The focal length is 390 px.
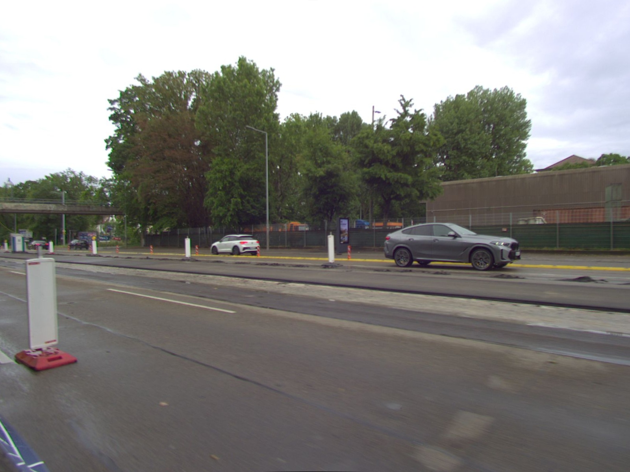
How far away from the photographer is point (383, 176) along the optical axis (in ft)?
88.0

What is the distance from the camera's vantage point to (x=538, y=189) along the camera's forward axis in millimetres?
41152

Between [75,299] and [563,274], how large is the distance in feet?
45.1

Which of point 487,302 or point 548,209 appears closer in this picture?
point 487,302

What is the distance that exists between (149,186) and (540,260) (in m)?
43.8

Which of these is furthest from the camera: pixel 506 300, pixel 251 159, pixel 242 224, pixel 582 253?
pixel 251 159

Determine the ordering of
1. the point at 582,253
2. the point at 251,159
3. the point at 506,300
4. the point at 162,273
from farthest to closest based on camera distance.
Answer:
the point at 251,159
the point at 582,253
the point at 162,273
the point at 506,300

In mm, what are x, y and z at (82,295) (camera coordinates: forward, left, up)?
(10320, 6102, -1533)

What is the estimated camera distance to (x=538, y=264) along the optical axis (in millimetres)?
17124

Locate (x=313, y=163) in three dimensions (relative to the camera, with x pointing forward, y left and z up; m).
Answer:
(33.99, 0.15, 6.14)

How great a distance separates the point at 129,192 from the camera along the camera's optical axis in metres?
53.8

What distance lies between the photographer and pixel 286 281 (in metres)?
12.1

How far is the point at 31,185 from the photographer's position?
78204 mm

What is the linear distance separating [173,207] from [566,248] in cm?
4402

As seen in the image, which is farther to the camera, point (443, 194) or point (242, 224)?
point (242, 224)

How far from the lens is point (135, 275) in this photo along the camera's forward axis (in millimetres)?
15987

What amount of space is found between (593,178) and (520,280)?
35565mm

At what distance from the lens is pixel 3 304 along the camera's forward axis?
924 centimetres

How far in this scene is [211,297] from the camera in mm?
9818

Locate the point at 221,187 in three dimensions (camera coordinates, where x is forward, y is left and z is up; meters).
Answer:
(39.17, 9.27, 4.69)

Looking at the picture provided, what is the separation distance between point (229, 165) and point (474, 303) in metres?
35.9

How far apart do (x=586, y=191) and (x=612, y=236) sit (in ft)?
68.9

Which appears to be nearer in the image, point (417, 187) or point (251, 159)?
point (417, 187)
